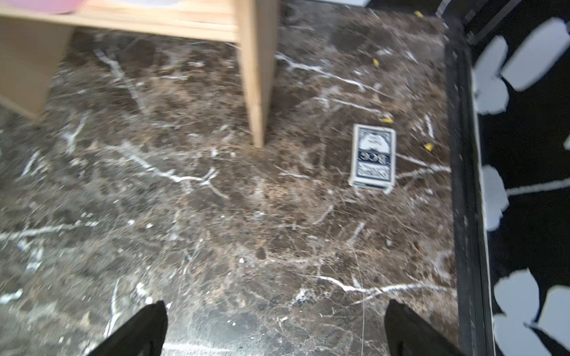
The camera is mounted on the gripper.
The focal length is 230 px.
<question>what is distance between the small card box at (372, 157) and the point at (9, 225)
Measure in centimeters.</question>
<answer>Approximately 56.5 centimeters.</answer>
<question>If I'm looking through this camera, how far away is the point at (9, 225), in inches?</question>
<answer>Approximately 12.6 inches.</answer>
